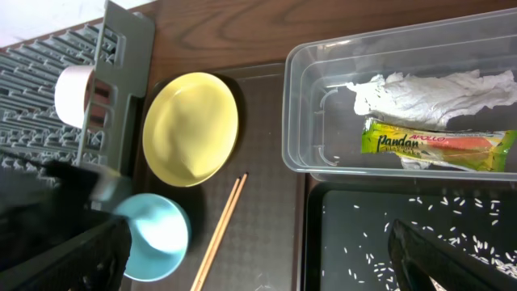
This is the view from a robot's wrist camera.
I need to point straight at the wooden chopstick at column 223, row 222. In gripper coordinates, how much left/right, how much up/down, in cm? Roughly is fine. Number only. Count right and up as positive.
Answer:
(-5, -19)
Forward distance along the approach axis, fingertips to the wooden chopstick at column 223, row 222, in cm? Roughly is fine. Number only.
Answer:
22
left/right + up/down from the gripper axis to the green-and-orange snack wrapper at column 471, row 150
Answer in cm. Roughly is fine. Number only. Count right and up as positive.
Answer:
(+22, -4)
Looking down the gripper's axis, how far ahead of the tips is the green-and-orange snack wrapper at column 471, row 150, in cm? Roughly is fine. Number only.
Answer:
17
